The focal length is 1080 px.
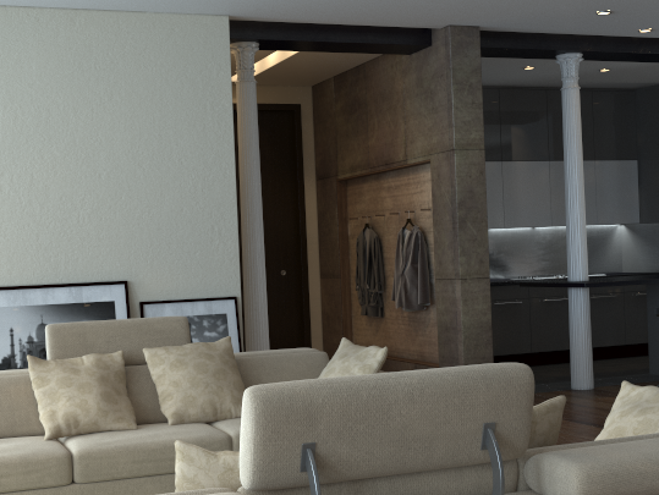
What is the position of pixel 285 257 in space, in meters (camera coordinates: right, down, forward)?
(-0.45, 0.10, 11.10)

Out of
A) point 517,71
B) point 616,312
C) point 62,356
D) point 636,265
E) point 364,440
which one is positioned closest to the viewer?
point 364,440

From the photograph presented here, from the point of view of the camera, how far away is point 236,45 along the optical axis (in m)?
8.24

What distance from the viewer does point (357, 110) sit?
1011 cm

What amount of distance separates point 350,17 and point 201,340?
2611 millimetres

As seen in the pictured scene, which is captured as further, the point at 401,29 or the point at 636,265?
the point at 636,265

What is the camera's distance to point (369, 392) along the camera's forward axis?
2.66 metres

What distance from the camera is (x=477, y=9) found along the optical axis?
7.94 meters

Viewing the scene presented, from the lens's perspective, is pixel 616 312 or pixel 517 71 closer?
pixel 517 71

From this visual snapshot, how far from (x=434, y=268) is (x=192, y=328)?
2.38 m

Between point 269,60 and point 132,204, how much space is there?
298 cm

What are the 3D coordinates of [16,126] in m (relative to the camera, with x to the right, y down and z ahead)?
(-2.08, -0.80, 7.20)

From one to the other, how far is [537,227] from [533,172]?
0.74 metres

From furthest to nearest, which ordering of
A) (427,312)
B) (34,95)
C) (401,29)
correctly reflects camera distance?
(427,312)
(401,29)
(34,95)

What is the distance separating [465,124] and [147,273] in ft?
9.07

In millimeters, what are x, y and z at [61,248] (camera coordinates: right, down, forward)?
(-1805, 9, 7288)

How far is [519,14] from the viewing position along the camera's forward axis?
26.8 ft

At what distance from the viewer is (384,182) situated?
9.88m

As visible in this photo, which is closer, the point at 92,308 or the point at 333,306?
the point at 92,308

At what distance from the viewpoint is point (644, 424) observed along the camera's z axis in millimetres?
3540

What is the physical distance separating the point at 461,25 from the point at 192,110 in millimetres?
2285

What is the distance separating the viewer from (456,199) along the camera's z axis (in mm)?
8442

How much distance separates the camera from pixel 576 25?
8.68 metres
